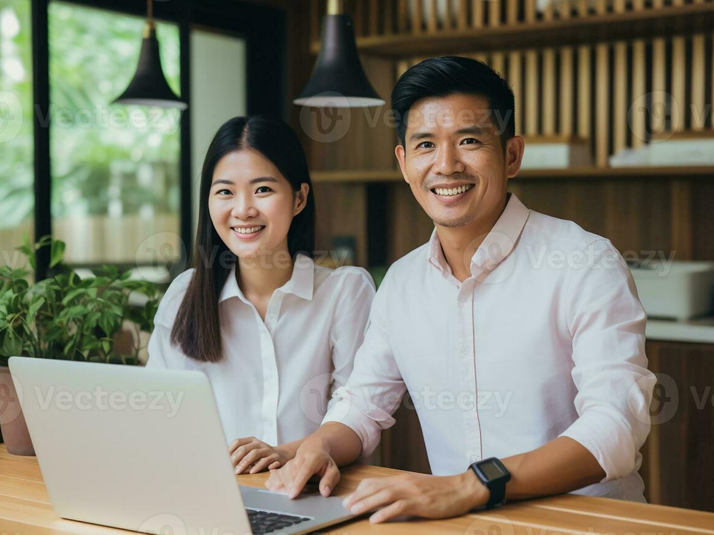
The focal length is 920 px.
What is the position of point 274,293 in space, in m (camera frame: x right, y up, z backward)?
(-0.18, -0.06, -2.03)

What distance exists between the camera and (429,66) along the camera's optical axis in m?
1.72

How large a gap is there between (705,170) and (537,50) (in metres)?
0.92

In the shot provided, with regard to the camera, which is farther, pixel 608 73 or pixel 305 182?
pixel 608 73

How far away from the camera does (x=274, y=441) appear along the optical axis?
6.62 ft

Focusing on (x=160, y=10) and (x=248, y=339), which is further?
(x=160, y=10)

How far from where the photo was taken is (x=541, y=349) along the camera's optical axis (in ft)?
5.47

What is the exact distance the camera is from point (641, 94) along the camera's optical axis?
11.4 feet

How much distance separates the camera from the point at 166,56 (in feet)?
13.1

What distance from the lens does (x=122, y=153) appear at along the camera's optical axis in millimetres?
4234

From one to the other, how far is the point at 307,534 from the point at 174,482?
7.0 inches

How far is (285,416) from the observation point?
202 cm

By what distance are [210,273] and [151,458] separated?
0.93 metres

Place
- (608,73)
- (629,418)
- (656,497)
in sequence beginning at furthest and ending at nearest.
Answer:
1. (608,73)
2. (656,497)
3. (629,418)

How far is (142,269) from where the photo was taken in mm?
4184

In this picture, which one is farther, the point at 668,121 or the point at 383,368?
the point at 668,121

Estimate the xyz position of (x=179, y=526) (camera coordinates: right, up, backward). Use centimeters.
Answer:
(-22, -32, -114)

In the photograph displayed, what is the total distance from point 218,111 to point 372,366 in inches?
105

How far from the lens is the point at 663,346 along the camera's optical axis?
2.95 meters

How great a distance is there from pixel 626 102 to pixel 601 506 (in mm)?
2523

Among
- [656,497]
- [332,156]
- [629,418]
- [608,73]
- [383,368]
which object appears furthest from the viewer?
[332,156]

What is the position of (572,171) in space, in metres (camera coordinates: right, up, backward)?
(0.78, 0.35, -3.34)

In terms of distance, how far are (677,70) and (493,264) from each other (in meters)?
2.03
